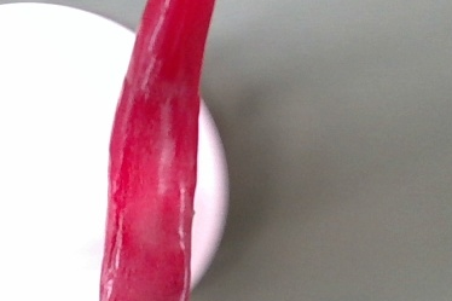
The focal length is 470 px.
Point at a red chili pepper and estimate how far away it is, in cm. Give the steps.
Position in the image: (154, 148)
Opposite edges: (109, 188), (193, 195)
Size in the image = √((193 - 109)² + (195 - 188)²) = 84 px
Physical size ≈ 2.2 cm
Distance from the camera = focal length × physical size / size in the image = 470 × 2.2 / 84 = 12.3 cm
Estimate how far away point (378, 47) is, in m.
0.25
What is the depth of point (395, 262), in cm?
29.6
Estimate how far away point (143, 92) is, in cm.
11.2
